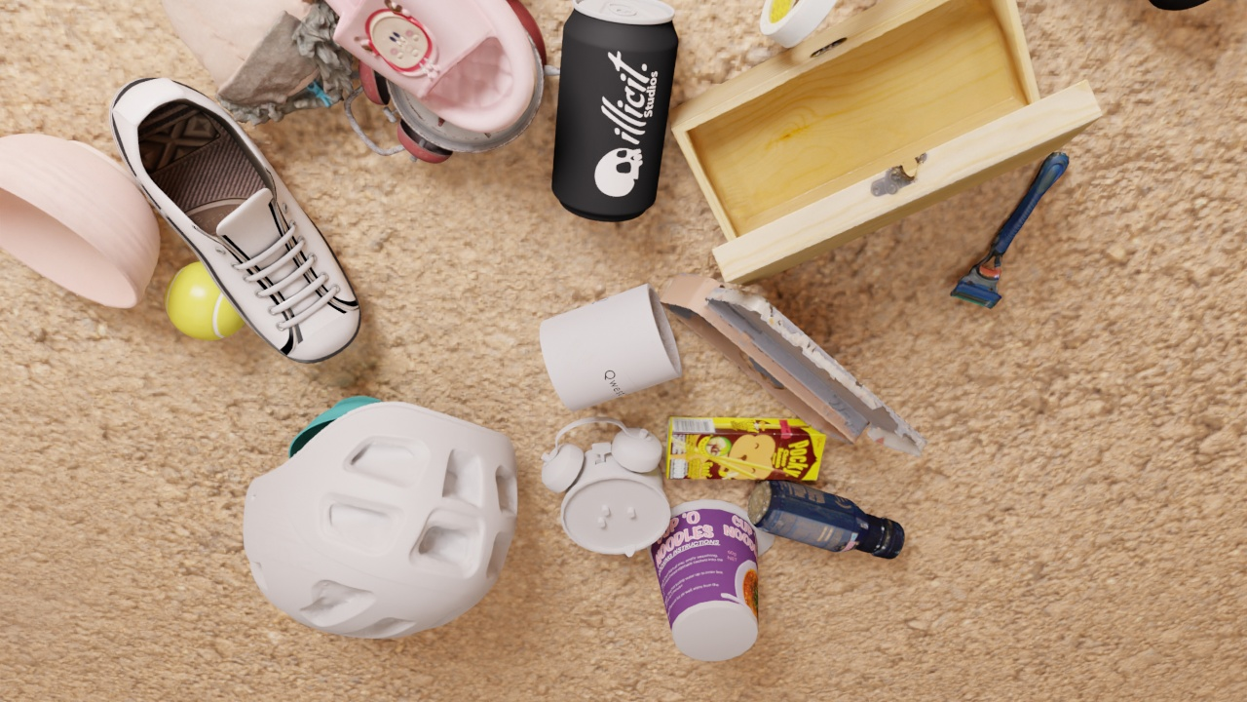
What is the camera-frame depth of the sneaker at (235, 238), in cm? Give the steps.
Edge pixels: (129, 82), (340, 352)
Actual size across the line of sight ≈ 25.5 cm
Size in pixels = √((340 - 129)² + (352 - 82)²) = 343 px
Focal length ≈ 890 px
Depth = focal length × actual size / size in pixels = 890 × 25.5 / 343 = 66.2 cm
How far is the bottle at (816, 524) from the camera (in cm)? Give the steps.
Edge pixels: (748, 498), (903, 544)
Actual size across the line of sight ≈ 16.3 cm
Size in pixels = √((903 - 748)² + (544 - 498)²) = 162 px
Depth = focal length × actual size / size in pixels = 890 × 16.3 / 162 = 89.5 cm
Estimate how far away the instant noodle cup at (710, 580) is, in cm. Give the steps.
Edge pixels: (701, 499), (708, 660)
Actual size across the line of sight ≈ 16.2 cm
Size in pixels = √((708 - 701)² + (660 - 499)²) = 161 px
Depth = focal length × actual size / size in pixels = 890 × 16.2 / 161 = 89.6 cm
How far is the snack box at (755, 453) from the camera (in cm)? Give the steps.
Edge pixels: (667, 446), (823, 451)
Actual size across the line of sight ≈ 15.1 cm
Size in pixels = √((823 - 667)² + (451 - 446)²) = 156 px
Depth = focal length × actual size / size in pixels = 890 × 15.1 / 156 = 86.1 cm
